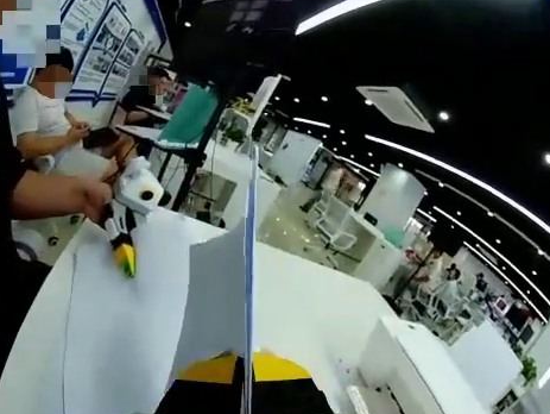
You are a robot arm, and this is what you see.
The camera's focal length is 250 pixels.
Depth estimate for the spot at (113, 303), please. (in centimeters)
Approx. 30.5 cm
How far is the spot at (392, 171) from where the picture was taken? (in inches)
Approx. 230.2 in
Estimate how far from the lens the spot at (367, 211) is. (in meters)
Approx. 6.031 m
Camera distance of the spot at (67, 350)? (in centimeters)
Approx. 18.8 cm
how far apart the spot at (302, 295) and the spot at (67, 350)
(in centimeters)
Approx. 59.0 cm
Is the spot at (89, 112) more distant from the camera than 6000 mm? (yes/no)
No
